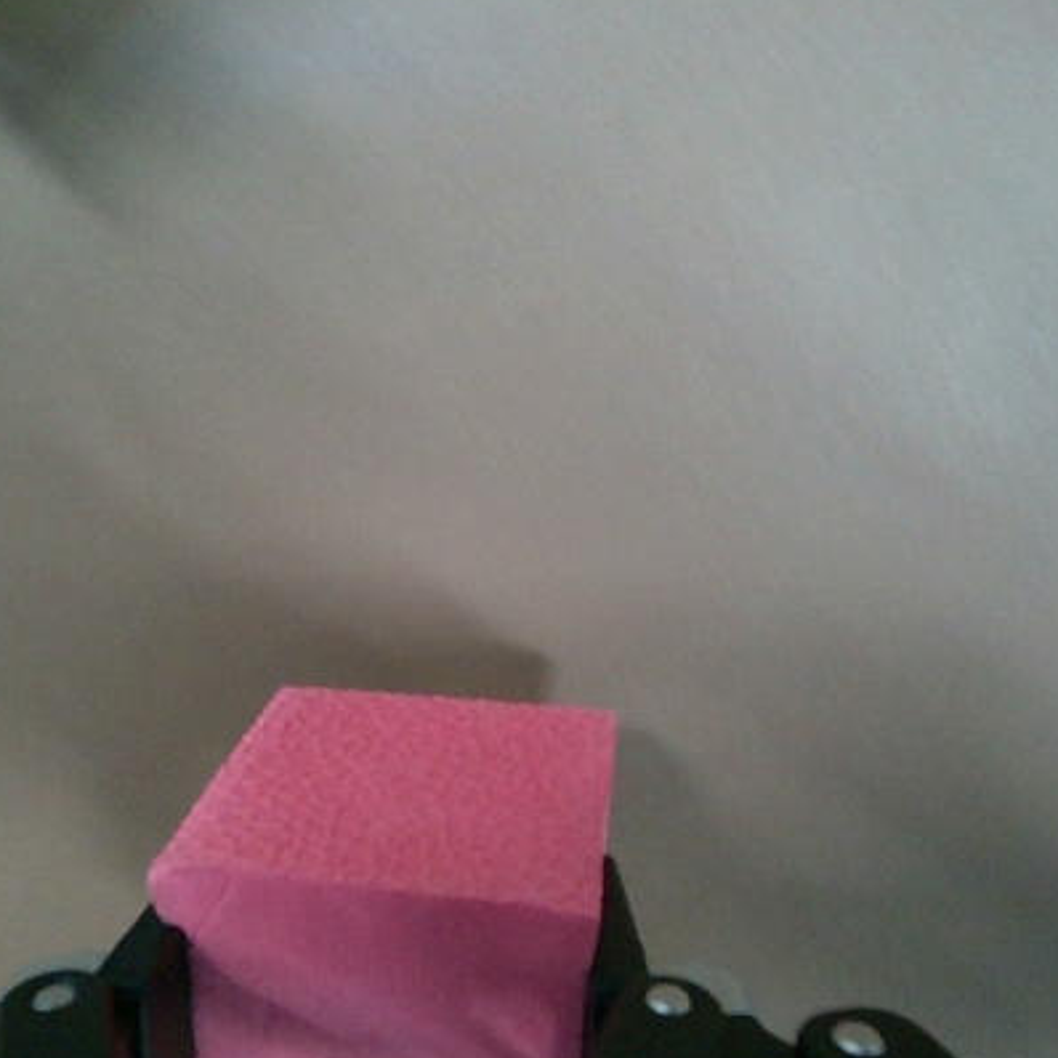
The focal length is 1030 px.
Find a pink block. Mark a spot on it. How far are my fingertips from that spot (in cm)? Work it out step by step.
Where the fingertips would meet: pixel (398, 940), depth ≈ 16.4 cm
Pink block: pixel (381, 878), depth ≈ 12.9 cm
Forward = object depth - fingertip depth = 12.9 - 16.4 = -3.5 cm
Right of the fingertips ≈ 0.0 cm
Down from the fingertips ≈ -2.1 cm
Total distance = sqrt(forward^2 + right^2 + down^2) = sqrt((-3.5)^2 + 0.0^2 + (-2.1)^2) = 4.1 cm
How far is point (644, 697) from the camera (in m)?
0.197
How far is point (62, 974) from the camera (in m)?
0.119
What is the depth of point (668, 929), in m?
0.211
